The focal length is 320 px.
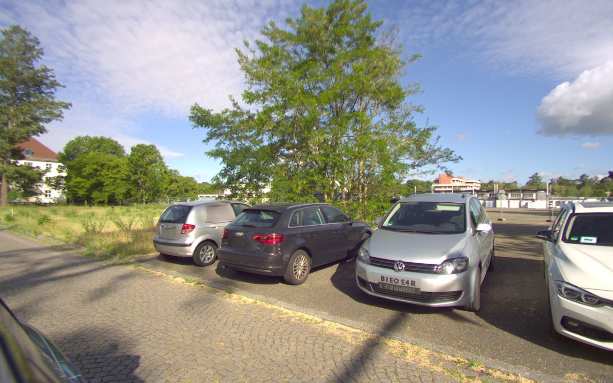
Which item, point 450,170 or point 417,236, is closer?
point 417,236

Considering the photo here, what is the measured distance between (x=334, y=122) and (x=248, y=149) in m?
3.35

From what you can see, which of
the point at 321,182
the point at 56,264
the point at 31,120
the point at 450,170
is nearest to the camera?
the point at 56,264

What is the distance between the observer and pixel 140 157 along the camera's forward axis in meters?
55.8

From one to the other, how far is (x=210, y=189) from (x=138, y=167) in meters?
49.6

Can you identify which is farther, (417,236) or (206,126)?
(206,126)

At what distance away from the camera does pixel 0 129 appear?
48.4 m

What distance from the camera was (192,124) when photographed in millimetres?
11832

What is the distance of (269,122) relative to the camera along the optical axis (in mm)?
11629

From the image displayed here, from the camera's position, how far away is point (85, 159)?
65771mm

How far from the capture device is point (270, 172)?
1083cm

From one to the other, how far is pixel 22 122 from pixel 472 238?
68416 millimetres

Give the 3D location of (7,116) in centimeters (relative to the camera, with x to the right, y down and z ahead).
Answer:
(-4750, -1162, 5135)

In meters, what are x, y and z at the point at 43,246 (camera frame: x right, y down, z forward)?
(-8.60, 1.82, 10.60)

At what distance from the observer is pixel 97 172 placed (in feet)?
211

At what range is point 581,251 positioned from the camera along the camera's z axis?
357cm

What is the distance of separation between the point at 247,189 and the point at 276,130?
2587mm

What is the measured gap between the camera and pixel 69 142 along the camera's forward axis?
79.9 metres

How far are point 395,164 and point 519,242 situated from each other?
477 cm

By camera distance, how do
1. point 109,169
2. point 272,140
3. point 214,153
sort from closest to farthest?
point 214,153
point 272,140
point 109,169

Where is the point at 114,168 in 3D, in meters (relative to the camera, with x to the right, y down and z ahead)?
(-37.82, -4.43, 64.40)

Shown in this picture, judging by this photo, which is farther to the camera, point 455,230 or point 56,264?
point 56,264

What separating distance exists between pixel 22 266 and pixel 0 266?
0.44 metres
